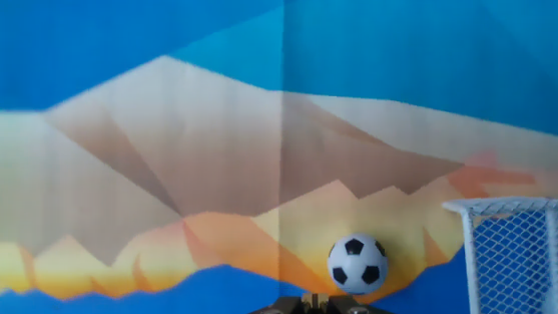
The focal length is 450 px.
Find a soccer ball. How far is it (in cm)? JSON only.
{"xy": [357, 260], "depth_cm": 24.4}
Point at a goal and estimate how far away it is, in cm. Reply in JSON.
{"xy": [517, 266], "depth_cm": 25.5}
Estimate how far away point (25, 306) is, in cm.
31.5
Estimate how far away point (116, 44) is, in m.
0.307
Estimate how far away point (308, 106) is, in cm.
28.1
